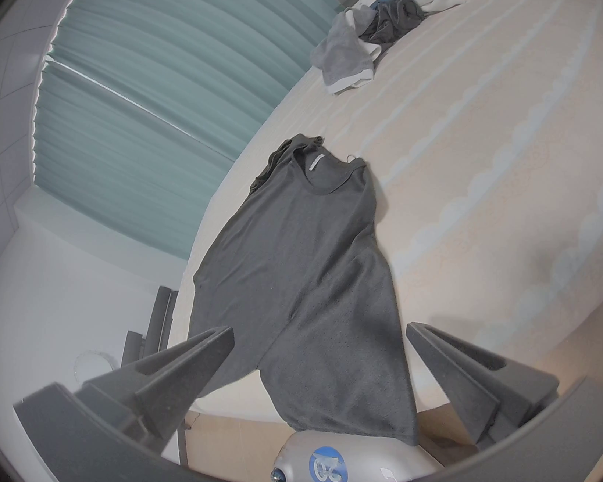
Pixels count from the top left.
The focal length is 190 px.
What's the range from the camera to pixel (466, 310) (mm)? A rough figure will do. 85
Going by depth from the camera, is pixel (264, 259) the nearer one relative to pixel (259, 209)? yes
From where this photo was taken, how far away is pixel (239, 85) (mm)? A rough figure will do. 1148
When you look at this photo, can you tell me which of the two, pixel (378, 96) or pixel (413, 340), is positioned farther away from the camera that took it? pixel (378, 96)
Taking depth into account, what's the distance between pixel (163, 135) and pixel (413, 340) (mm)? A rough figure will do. 1980
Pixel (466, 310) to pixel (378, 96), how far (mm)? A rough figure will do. 312
